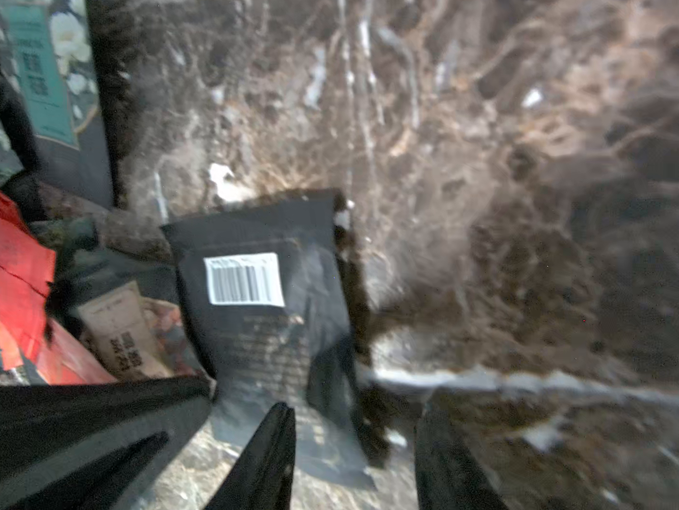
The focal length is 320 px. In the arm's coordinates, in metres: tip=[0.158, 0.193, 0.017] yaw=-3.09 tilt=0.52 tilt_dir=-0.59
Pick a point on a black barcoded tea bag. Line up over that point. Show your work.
Black barcoded tea bag: pixel (263, 292)
Spot straight below the gripper: (365, 392)
Gap right in the picture ≈ -0.039 m
Gap up in the picture ≈ 0.025 m
Picture right, in the arm's axes = (cos(yaw), sin(yaw)) = (cos(-3.09), sin(-3.09)) = (-0.999, -0.052)
Picture up, in the arm's axes = (-sin(yaw), cos(yaw)) = (0.052, -0.999)
Move = gap right × picture right + gap up × picture up = -0.039 × (-0.999, -0.052) + 0.025 × (0.052, -0.999) = (0.040, -0.023) m
New position = tip + move = (0.158, 0.193) + (0.040, -0.023) = (0.198, 0.170) m
Distance to move = √(0.040² + (-0.023)²) = 0.046 m
Already lined up (within 0.02 m)? 0.046 ≥ 0.02, so no
